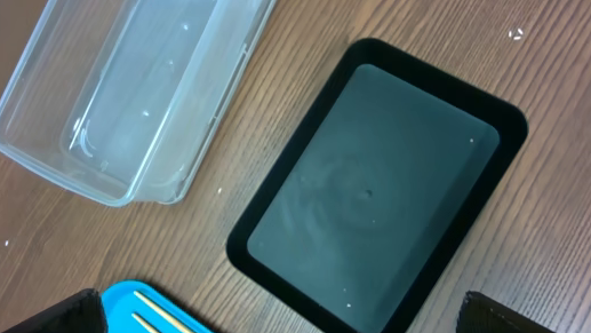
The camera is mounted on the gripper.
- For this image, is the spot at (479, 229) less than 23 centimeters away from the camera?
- No.
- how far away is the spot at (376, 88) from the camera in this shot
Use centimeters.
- Somewhere near 40.6 centimeters.
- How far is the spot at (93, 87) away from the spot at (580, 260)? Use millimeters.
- My estimate is 565 millimeters.
